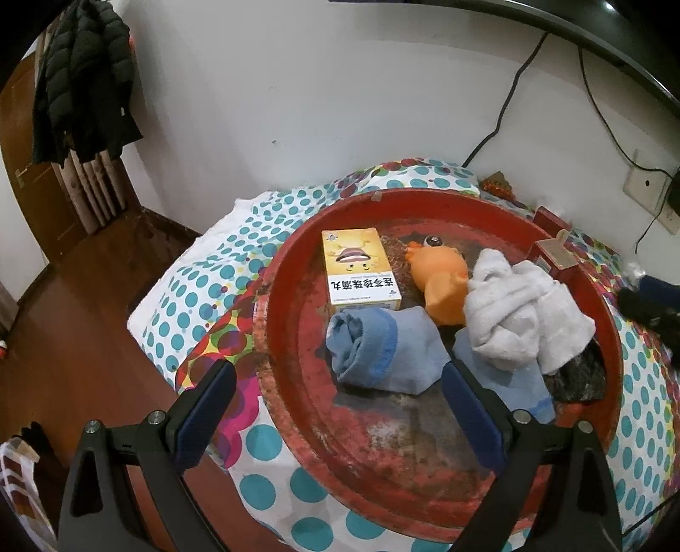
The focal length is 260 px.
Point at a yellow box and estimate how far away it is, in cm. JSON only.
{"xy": [359, 266], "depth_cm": 20.2}
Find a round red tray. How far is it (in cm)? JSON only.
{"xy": [293, 263], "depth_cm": 21.6}
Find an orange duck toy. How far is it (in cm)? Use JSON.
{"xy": [442, 285], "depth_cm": 17.1}
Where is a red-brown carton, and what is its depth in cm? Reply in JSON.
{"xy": [557, 255], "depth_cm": 19.4}
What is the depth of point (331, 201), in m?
0.51
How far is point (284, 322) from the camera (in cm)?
19.6
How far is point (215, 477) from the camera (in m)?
0.61
